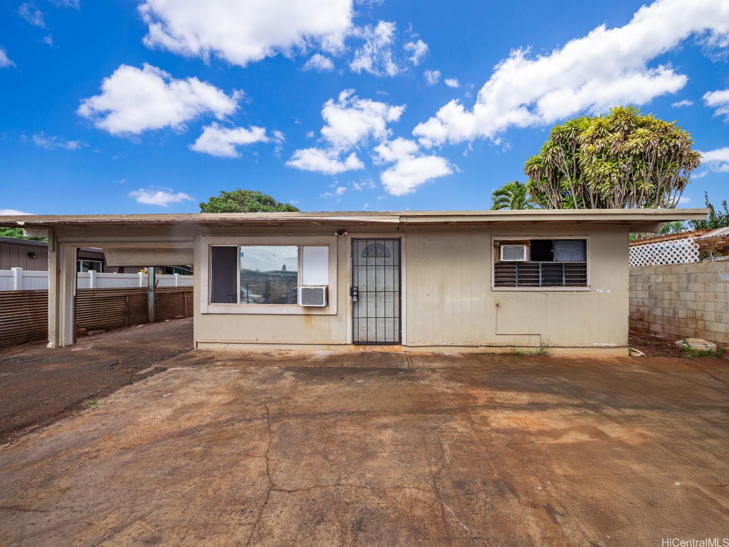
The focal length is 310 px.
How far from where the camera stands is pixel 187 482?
6.85 ft

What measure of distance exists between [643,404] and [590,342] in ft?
7.66

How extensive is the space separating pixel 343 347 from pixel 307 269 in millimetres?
1587

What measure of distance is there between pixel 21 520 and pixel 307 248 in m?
4.49

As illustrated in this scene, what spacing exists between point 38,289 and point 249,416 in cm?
766

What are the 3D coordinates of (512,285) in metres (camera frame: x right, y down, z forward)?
(2.65, 0.22, 5.57)

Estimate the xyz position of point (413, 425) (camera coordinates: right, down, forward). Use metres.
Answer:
(0.45, 1.41, 2.88)

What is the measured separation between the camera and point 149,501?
1910 millimetres

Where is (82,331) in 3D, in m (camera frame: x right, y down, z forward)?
(-7.04, 1.44, 7.75)

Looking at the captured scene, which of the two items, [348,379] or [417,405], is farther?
[348,379]

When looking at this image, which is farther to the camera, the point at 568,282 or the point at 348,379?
the point at 568,282

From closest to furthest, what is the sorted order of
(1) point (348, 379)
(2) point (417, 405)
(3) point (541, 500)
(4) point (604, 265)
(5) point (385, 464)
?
(3) point (541, 500)
(5) point (385, 464)
(2) point (417, 405)
(1) point (348, 379)
(4) point (604, 265)

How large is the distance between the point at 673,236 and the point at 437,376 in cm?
938

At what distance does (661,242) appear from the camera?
25.4 feet

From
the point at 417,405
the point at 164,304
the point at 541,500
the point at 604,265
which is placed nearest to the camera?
the point at 541,500

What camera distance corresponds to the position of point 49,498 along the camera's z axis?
1947 millimetres

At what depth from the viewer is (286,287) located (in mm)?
5828

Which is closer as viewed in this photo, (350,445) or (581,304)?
(350,445)

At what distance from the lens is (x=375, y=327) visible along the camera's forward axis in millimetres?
5805

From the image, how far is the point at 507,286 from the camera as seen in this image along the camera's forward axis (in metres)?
5.55

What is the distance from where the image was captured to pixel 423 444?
2.54m

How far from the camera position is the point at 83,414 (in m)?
3.16

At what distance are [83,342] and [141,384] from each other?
169 inches
